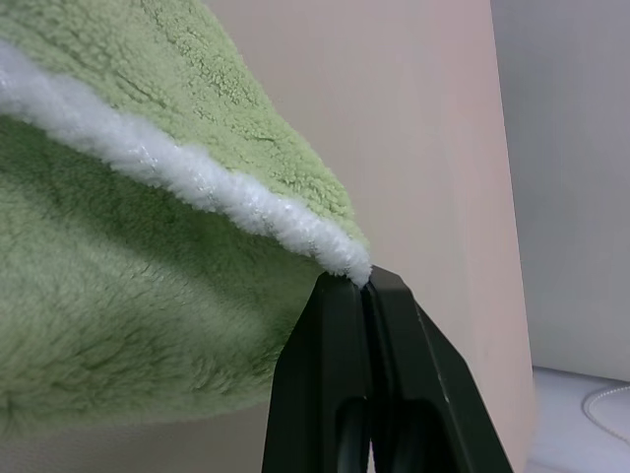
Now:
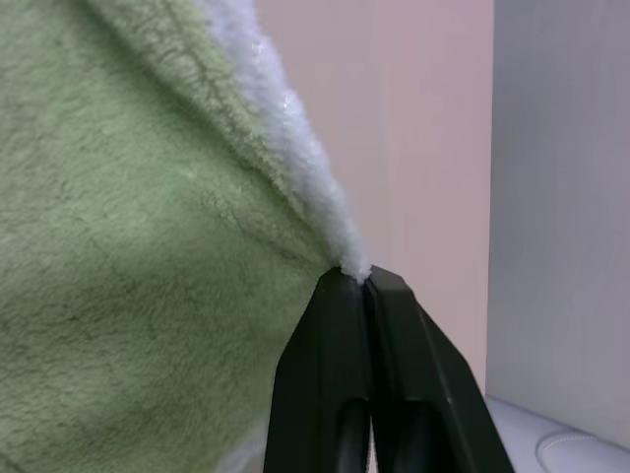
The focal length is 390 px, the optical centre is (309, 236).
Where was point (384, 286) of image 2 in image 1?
on the gripper
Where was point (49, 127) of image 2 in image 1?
out of view
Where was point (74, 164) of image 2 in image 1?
out of view
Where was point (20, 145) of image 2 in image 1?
out of view
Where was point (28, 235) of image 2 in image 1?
out of view
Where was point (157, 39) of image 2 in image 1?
out of view
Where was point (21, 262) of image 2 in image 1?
out of view
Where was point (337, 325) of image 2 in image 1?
on the gripper
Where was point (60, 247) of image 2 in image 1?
out of view
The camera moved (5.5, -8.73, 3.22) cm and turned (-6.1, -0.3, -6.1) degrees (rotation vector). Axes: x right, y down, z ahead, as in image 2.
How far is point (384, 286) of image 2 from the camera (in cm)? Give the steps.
In image 1: it moves with the camera, so can't triangulate
Estimated depth ≈ 7.6 cm
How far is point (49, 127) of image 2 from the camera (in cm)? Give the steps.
In image 1: out of view, so can't triangulate
Estimated depth ≈ 6.8 cm
